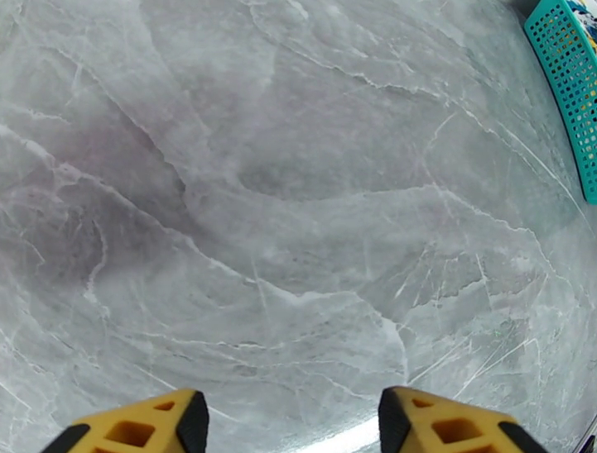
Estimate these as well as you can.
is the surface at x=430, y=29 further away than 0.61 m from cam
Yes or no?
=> No
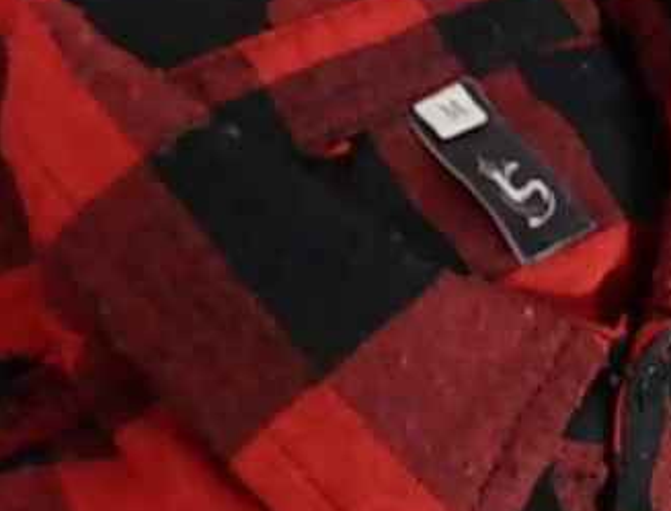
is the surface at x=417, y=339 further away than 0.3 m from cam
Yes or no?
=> No
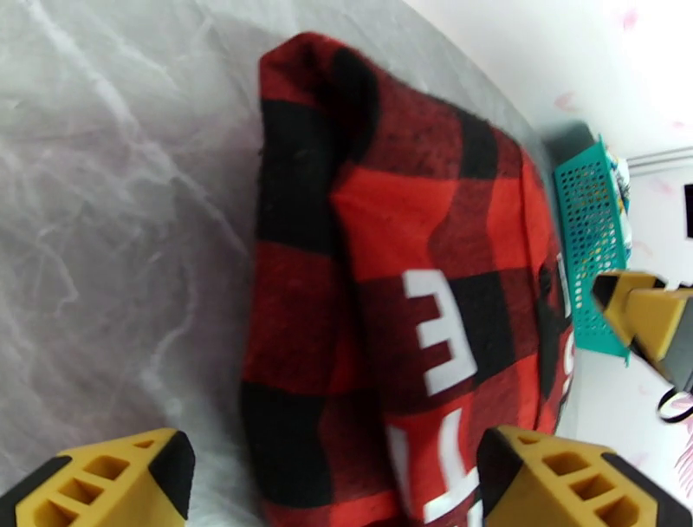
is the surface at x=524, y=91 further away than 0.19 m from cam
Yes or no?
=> Yes
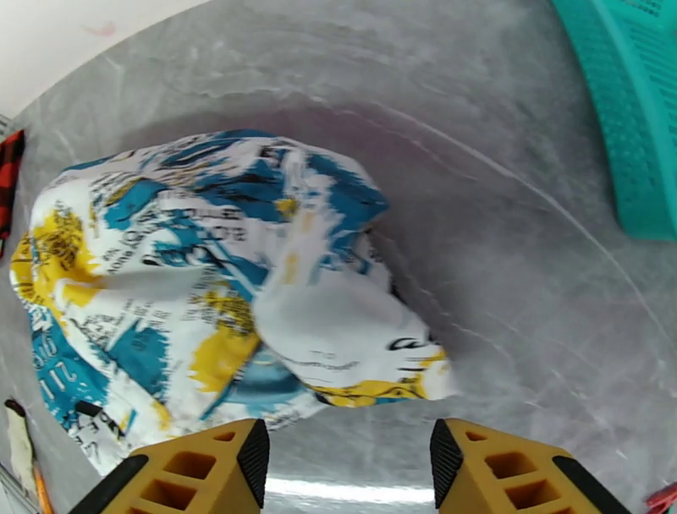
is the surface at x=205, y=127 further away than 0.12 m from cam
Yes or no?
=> Yes
